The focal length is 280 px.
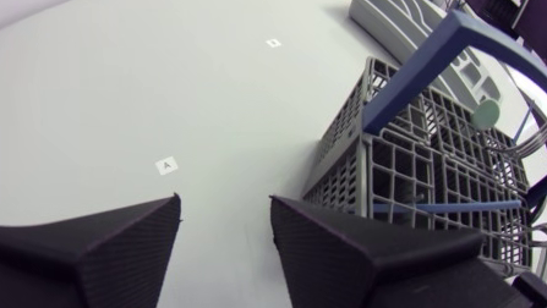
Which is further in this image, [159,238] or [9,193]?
[9,193]

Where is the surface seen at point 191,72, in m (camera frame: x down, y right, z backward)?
(-0.096, -0.096, -0.308)

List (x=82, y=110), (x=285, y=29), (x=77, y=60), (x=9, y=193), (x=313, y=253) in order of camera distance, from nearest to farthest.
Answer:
(x=313, y=253) < (x=9, y=193) < (x=82, y=110) < (x=77, y=60) < (x=285, y=29)

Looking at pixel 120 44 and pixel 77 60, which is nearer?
pixel 77 60

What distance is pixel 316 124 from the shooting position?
12.45 inches

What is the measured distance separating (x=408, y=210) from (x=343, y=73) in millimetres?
273

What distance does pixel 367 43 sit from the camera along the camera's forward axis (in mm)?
440

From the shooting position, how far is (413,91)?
135mm

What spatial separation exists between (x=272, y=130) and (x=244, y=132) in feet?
0.10

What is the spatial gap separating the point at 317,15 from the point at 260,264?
0.41m

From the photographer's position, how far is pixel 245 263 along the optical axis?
0.22 m

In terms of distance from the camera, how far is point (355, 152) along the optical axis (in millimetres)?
173

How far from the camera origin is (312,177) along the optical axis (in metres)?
0.25

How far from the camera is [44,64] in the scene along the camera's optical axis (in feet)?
0.84

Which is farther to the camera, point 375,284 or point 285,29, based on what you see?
point 285,29

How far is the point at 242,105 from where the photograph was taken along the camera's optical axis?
0.30m

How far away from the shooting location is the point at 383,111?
0.501ft

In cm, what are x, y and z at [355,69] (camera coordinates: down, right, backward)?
(-12.3, 12.6, -39.0)

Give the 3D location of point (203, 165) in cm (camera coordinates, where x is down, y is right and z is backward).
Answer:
(1.1, -6.5, -25.6)

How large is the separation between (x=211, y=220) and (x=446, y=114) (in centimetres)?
22.8

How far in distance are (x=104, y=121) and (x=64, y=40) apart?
0.570 feet

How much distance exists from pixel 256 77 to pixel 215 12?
148 millimetres

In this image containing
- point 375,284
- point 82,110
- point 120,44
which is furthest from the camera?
point 120,44
